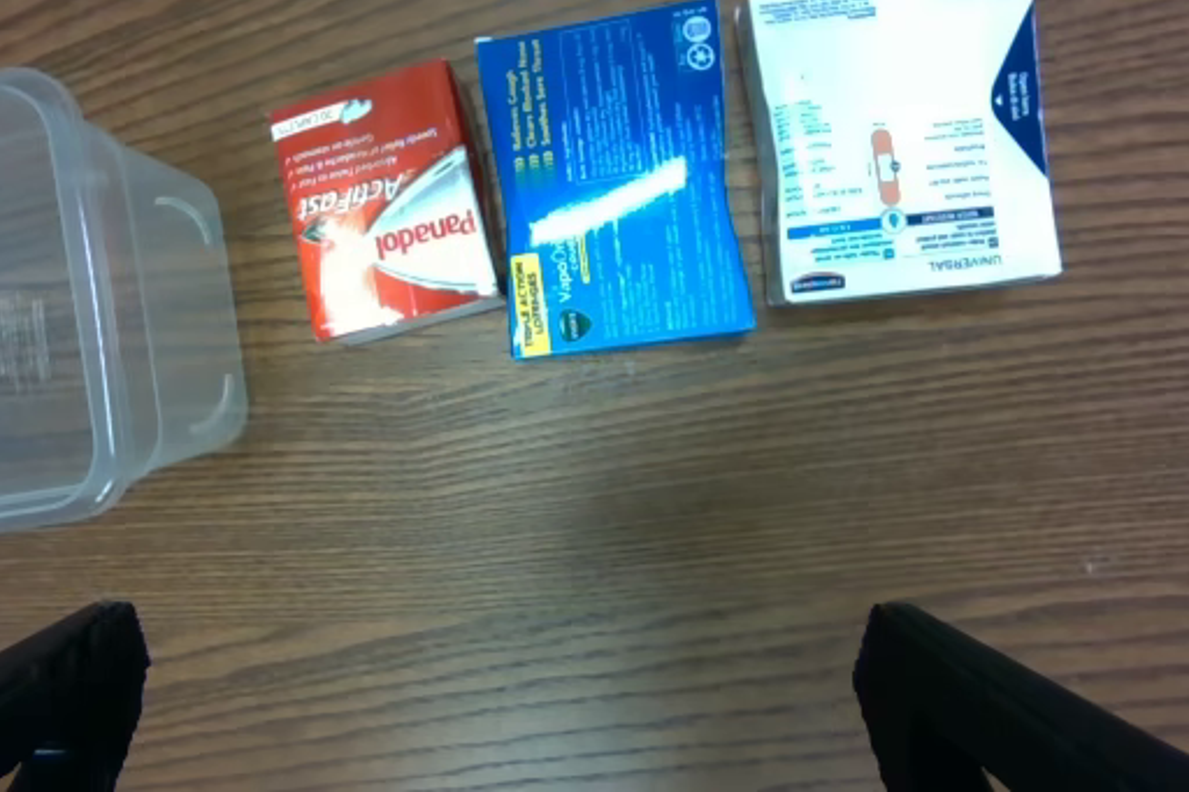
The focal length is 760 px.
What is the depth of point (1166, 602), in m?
0.251
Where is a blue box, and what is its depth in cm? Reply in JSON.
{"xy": [607, 182], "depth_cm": 25.1}
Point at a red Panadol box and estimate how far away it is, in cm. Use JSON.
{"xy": [391, 231], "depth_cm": 26.8}
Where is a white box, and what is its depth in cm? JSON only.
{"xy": [897, 126], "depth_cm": 22.8}
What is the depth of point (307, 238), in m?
0.273
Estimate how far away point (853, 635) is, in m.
0.270
